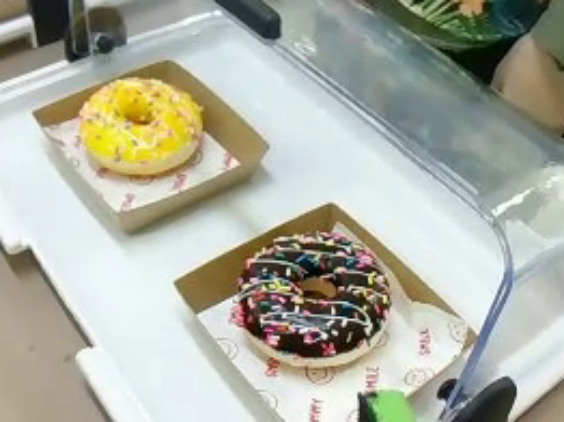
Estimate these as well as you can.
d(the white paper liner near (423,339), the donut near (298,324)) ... 7.8 centimeters
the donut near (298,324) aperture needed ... 9.0 centimeters
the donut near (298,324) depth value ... 43.8 centimeters
